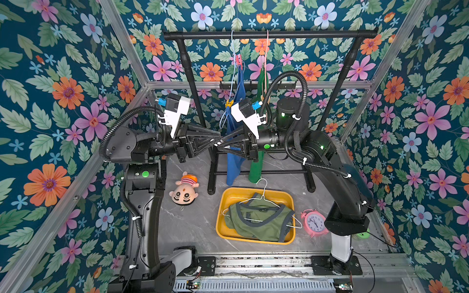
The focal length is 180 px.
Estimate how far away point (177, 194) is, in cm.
87.8
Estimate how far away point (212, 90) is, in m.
0.992
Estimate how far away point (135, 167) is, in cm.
42.0
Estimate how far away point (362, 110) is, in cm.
106.0
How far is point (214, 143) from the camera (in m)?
0.440
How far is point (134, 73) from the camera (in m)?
0.880
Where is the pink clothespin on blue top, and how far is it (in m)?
(239, 57), 0.857 m
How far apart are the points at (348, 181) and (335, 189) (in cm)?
3.4
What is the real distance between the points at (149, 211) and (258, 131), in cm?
30.9
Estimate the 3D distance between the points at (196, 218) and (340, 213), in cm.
67.4
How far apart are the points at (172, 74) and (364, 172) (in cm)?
120.7
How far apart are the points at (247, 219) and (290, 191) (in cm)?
29.7
